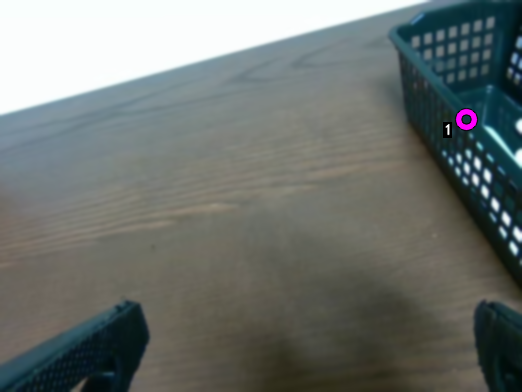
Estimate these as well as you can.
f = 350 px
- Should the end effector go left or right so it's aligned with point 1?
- Should be right.
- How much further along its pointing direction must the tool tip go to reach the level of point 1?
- 14.4 cm ahead.
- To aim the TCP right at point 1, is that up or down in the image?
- In the picture, up.
